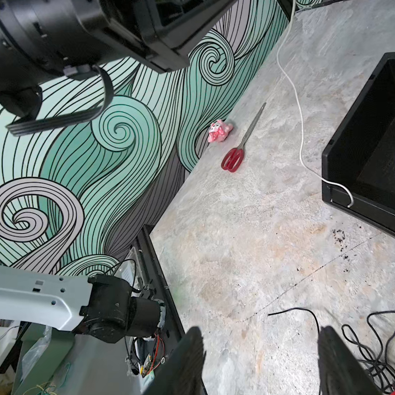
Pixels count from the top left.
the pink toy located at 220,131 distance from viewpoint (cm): 59.9
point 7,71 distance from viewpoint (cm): 18.9
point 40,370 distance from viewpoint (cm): 77.3
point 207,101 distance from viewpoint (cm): 70.8
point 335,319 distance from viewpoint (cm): 25.2
